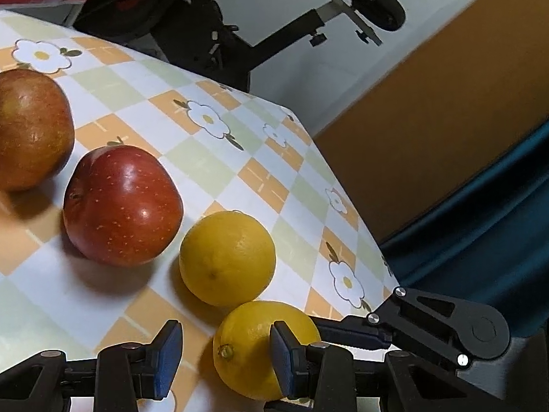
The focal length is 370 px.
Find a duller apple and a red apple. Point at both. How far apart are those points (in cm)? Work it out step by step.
Duller apple: pixel (16, 130), depth ≈ 14.0 cm
Red apple: pixel (122, 201), depth ≈ 15.2 cm
Offset across the image ≈ 6.0 cm
Depth offset = 15.2 − 14.0 = 1.2 cm
Distance = √(offset across the image² + depth offset²) = √(6.0² + 1.2²) = 6.1 cm
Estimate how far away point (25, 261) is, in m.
0.160
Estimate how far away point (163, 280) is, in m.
0.211
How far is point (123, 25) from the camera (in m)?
1.075
